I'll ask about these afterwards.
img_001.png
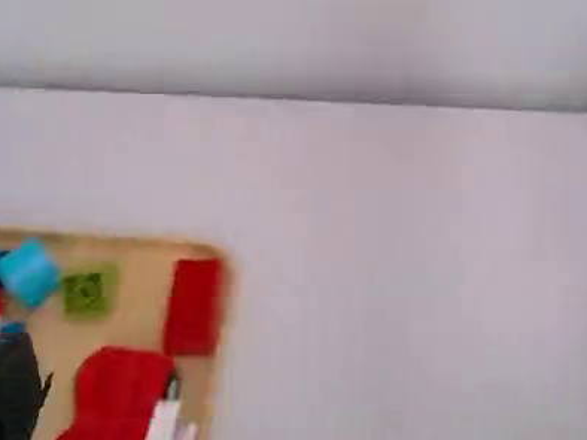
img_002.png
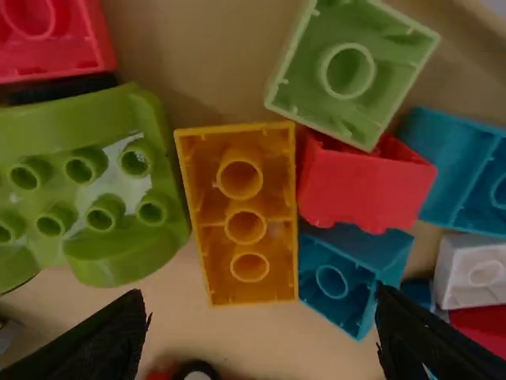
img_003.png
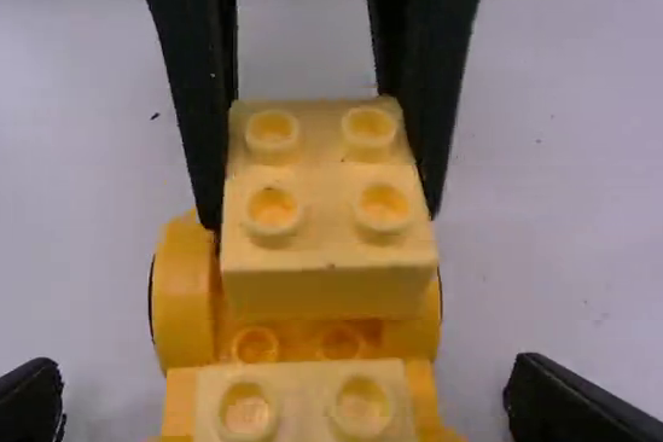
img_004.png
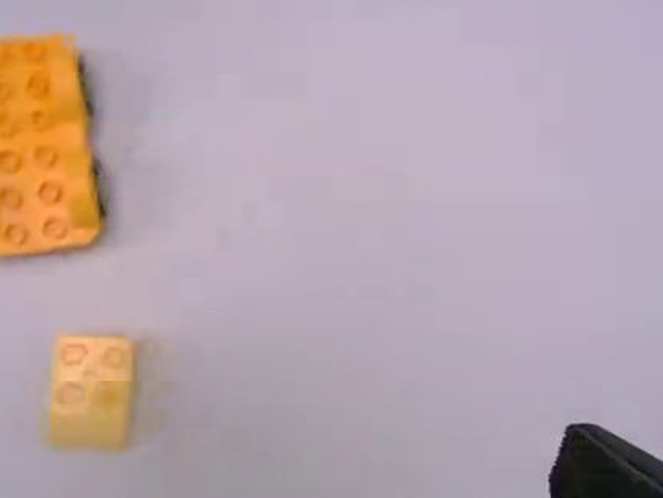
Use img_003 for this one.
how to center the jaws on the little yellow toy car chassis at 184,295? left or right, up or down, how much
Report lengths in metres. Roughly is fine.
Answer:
0.02 left, then 0.02 up
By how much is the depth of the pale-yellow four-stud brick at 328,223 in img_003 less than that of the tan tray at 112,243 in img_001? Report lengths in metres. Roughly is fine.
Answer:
0.38
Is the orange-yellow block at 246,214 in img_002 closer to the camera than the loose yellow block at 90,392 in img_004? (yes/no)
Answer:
yes
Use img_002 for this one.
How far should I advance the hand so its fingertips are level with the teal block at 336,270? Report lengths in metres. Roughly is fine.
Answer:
0.02
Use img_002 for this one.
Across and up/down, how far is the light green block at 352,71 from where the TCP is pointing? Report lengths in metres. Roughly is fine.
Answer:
0.02 right, then 0.07 up
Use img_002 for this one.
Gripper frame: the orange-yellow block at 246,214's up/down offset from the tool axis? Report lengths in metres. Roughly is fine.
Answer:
0.02 up
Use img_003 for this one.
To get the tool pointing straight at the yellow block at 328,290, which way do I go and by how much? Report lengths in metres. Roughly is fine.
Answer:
0.01 right, then 0.03 up
